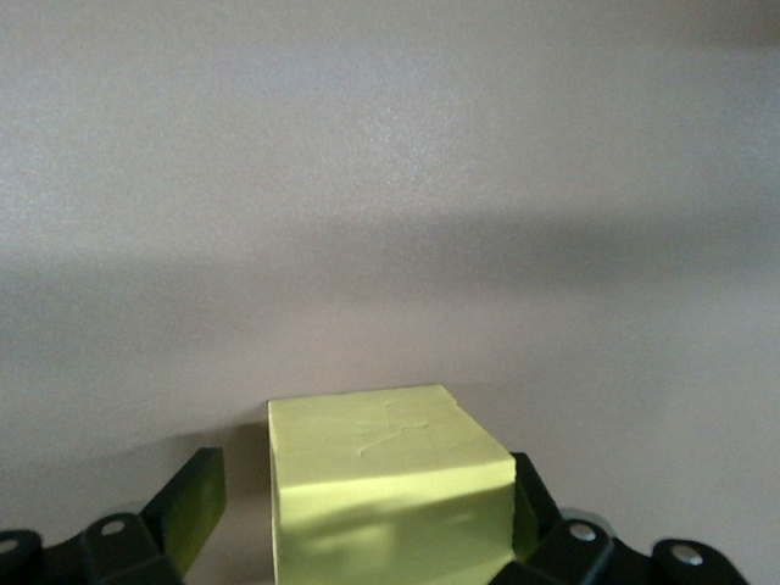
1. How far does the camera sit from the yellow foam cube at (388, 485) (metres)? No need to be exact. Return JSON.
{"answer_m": 0.12}
